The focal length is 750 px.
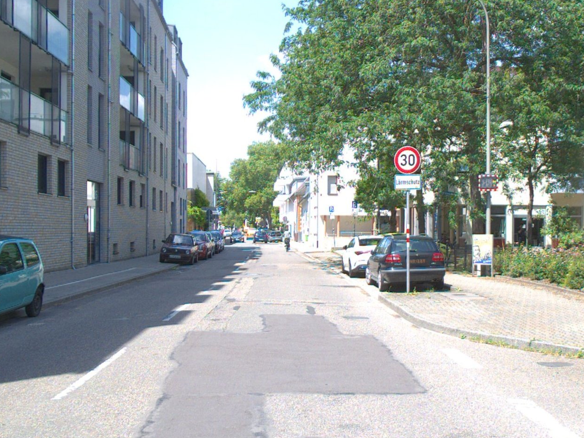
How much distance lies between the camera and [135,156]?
1560 inches

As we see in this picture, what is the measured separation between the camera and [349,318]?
13.6m

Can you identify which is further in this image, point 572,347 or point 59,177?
point 59,177

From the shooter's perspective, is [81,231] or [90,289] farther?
[81,231]

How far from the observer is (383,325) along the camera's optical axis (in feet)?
41.1

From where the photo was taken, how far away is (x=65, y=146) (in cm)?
2686

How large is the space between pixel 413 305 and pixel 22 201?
1318 cm

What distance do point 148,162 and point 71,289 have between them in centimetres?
2299

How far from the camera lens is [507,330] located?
11.4 m

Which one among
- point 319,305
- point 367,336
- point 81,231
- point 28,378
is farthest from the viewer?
point 81,231

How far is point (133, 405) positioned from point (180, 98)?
55201mm

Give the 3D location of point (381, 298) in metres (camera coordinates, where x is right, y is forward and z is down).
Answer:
(2.12, 17.73, 1.80)

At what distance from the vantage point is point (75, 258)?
91.7 feet

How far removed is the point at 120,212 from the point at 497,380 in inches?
1165

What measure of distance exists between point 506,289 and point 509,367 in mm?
9806

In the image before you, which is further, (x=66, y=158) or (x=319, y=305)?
(x=66, y=158)

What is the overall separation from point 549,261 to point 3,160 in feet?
50.6

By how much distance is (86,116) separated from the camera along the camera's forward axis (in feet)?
97.0

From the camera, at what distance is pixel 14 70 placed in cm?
2747

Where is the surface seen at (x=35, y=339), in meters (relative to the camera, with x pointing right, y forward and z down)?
(-3.79, 11.23, 1.70)

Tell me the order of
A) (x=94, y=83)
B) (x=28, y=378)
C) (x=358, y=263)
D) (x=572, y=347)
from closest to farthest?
(x=28, y=378) → (x=572, y=347) → (x=358, y=263) → (x=94, y=83)

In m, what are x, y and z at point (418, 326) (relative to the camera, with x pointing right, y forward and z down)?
(2.17, 12.78, 1.75)

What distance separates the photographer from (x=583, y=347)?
9.57 m
